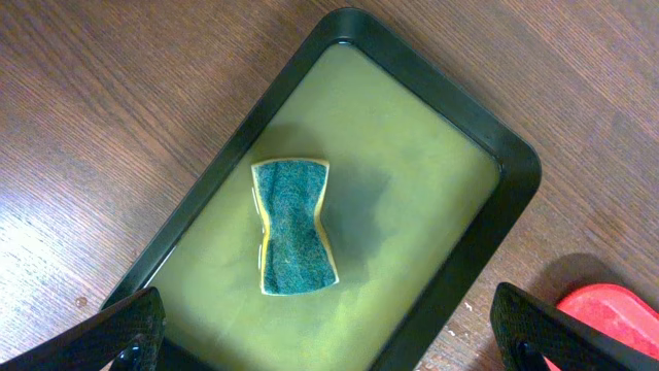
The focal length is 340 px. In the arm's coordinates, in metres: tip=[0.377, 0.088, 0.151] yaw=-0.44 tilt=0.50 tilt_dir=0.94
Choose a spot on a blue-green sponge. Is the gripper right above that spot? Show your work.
Blue-green sponge: at (296, 261)
Going straight down, the gripper lands at: (307, 242)
Gap right in the picture ~ -0.008 m
Gap up in the picture ~ -0.011 m
Picture right, in the arm's axes = (cos(yaw), sin(yaw)) = (cos(-0.44), sin(-0.44)) = (0.905, -0.426)
Picture up, in the arm's axes = (-sin(yaw), cos(yaw)) = (0.426, 0.905)
Move = gap right * picture right + gap up * picture up = -0.008 * (0.905, -0.426) + (-0.011) * (0.426, 0.905) = (-0.012, -0.007) m
Target = tip + move = (0.377, 0.088) + (-0.012, -0.007) = (0.365, 0.081) m
Length of the move = sqrt((-0.012)**2 + (-0.007)**2) = 0.014 m
Lined up (within 0.02 m)? 0.014 < 0.02, so yes
